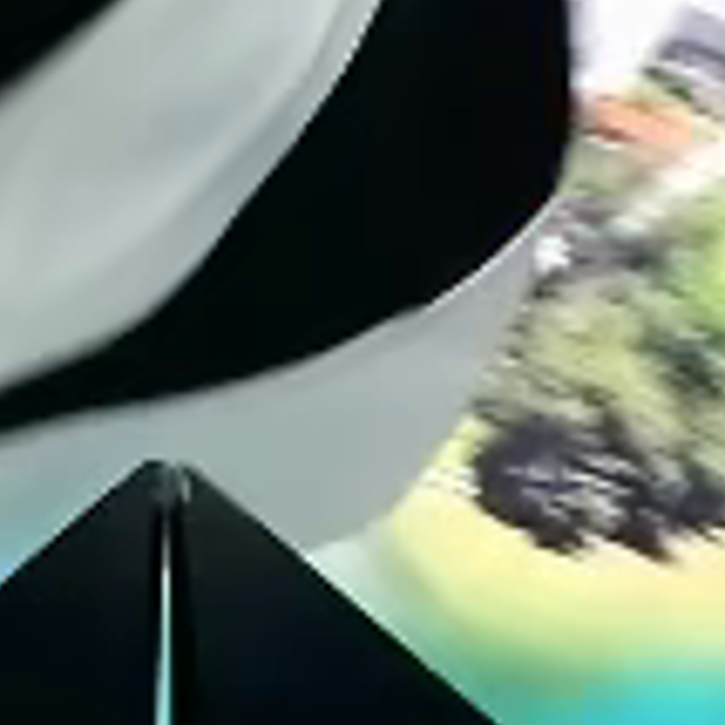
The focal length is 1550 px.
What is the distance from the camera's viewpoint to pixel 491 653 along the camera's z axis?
0.431m

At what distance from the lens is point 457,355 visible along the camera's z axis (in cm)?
46.9

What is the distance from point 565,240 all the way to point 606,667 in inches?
5.13

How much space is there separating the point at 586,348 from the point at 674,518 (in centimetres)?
5.7

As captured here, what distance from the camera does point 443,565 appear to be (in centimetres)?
44.4

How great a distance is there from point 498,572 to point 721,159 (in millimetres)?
144

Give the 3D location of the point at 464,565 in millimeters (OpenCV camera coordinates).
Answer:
(28, 57, 443)

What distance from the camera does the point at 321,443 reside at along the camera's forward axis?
0.465 m

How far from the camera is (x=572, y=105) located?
0.499 m

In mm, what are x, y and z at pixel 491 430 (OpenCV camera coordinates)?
(37, 20, 459)

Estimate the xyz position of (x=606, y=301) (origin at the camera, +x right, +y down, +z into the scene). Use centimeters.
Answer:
(7.1, -1.8, 46.9)

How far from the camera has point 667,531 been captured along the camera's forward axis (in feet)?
1.432

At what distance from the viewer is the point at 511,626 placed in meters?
0.433

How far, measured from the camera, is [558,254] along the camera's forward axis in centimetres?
47.9

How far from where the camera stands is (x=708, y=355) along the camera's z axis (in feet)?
1.496

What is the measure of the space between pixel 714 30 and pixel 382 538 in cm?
19.3
